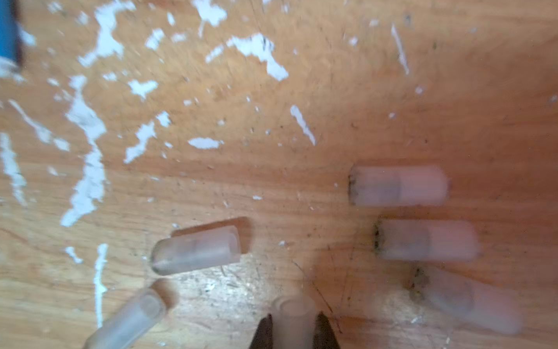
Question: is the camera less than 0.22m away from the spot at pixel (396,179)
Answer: Yes.

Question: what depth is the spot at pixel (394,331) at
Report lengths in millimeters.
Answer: 110mm.

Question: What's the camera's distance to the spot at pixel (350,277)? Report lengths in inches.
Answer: 4.5in.

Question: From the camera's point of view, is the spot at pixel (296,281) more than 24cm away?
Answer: No.

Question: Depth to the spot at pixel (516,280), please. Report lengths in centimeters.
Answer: 10.2cm.

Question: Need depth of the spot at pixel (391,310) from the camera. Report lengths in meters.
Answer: 0.110m.

